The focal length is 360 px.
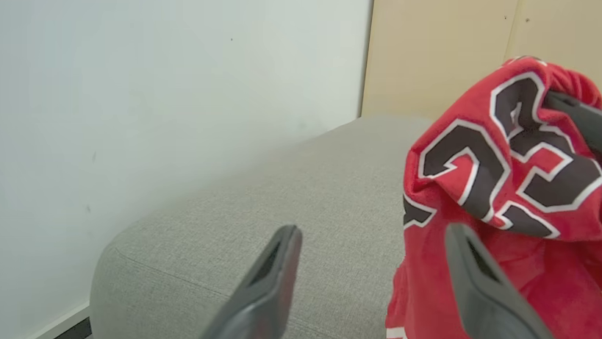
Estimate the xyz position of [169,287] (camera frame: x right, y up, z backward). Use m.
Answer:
(-0.152, -0.138, -0.435)

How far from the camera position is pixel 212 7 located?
86.8 centimetres

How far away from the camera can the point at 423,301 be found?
17.3 centimetres

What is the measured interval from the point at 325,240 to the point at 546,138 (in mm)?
327

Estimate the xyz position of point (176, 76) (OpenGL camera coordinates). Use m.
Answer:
(-0.256, 0.194, -0.827)

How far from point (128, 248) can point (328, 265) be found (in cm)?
26.0

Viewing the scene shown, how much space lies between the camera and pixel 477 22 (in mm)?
1391

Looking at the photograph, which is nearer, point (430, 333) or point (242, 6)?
point (430, 333)

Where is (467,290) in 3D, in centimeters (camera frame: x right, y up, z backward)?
(4.0, -2.9, -7.9)

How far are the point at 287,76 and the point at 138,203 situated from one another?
58.9cm

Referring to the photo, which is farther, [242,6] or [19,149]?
[242,6]

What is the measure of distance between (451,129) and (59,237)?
2.396 ft

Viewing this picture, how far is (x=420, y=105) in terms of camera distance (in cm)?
160.1

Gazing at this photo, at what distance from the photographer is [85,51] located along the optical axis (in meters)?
0.664

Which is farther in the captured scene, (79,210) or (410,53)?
(410,53)

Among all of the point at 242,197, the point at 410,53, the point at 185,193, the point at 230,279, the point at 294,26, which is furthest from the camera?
the point at 410,53

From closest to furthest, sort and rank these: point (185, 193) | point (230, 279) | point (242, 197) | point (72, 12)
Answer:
point (230, 279)
point (242, 197)
point (72, 12)
point (185, 193)

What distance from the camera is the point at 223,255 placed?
0.449 meters

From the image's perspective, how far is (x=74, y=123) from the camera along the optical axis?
26.46 inches

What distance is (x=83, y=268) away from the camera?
2.408 feet

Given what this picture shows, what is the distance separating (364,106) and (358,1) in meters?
0.460

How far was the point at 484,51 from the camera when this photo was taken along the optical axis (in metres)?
1.404

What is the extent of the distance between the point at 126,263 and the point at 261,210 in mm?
177
